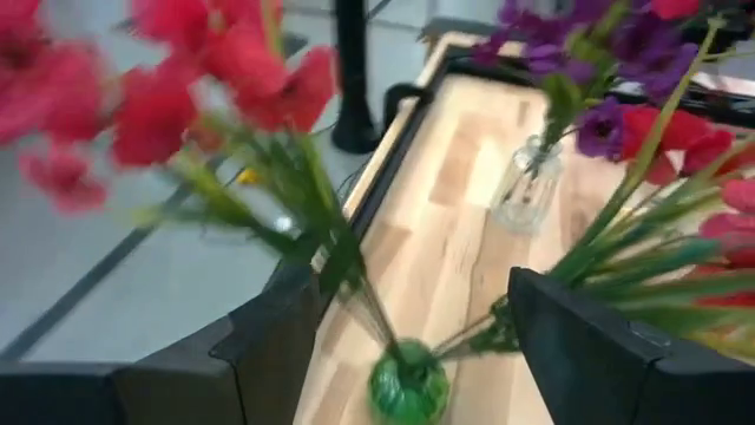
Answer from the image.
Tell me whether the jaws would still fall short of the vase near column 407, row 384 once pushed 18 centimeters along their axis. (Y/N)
N.
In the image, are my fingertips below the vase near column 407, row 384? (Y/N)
N.
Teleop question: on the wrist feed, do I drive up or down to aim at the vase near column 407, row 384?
Down.
